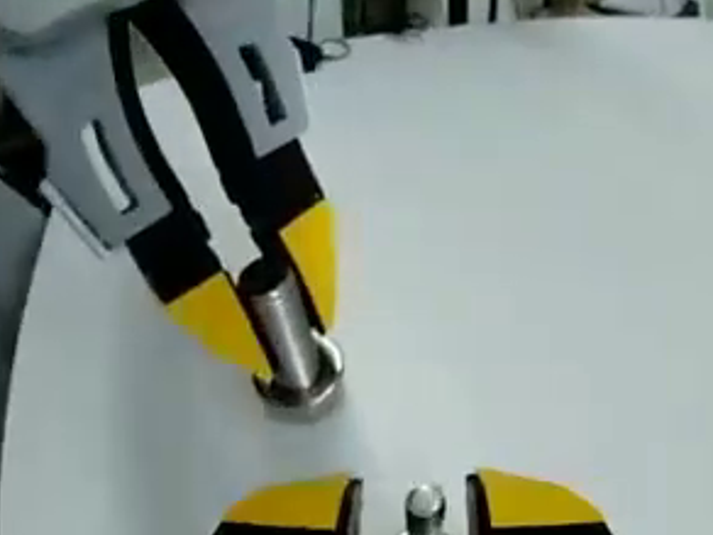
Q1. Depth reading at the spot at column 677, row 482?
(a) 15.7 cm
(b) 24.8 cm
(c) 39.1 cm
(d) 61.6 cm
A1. a

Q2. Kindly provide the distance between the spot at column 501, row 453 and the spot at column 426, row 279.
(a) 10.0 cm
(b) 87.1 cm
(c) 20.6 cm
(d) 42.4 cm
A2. a

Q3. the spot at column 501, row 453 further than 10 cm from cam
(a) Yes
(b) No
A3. a

